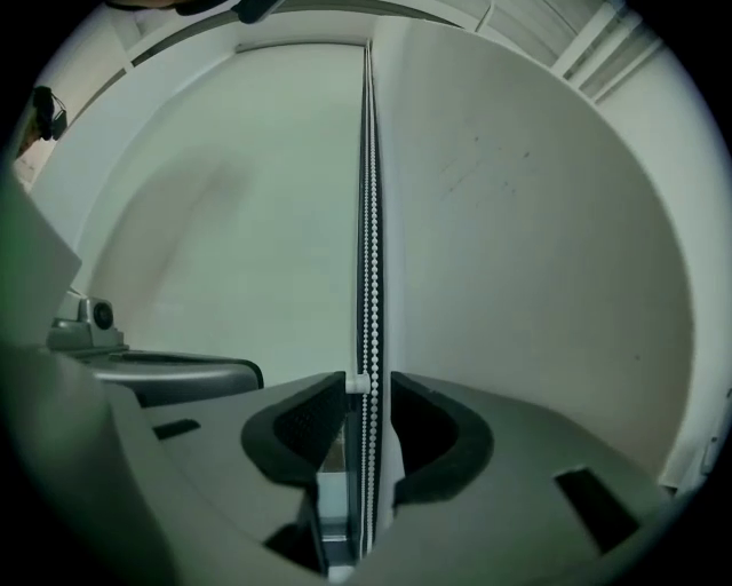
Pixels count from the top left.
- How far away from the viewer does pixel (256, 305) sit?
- approximately 17.0 cm
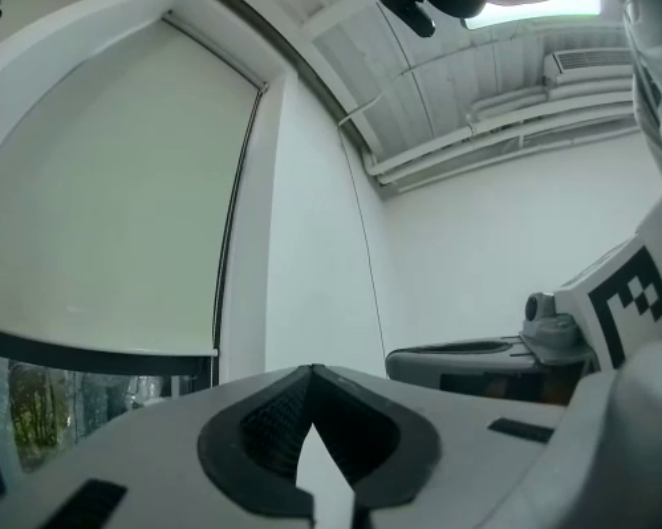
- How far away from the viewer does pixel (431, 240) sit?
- approximately 172.8 cm
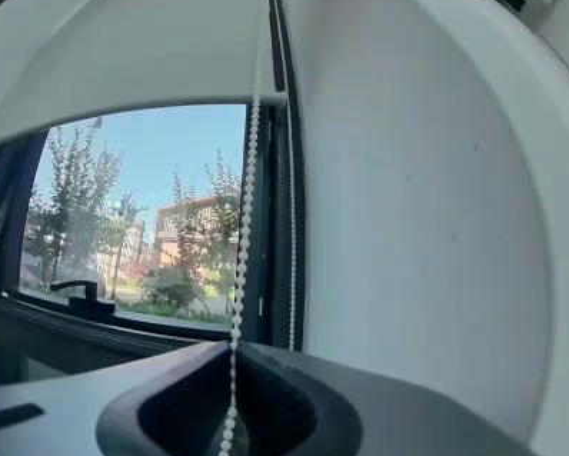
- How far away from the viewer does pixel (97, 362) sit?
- approximately 21.2 cm
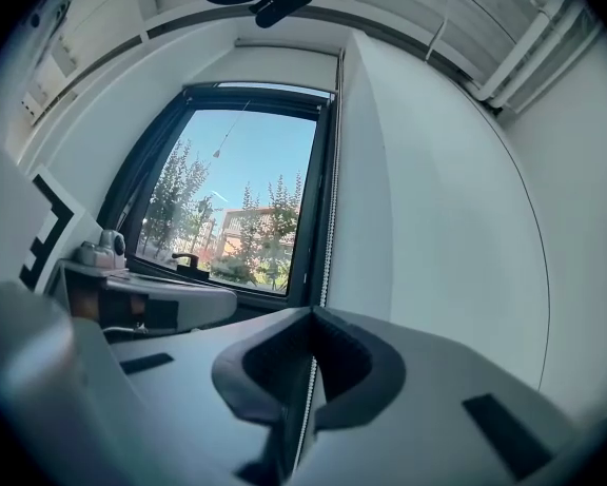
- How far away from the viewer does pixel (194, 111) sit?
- approximately 53.4 cm
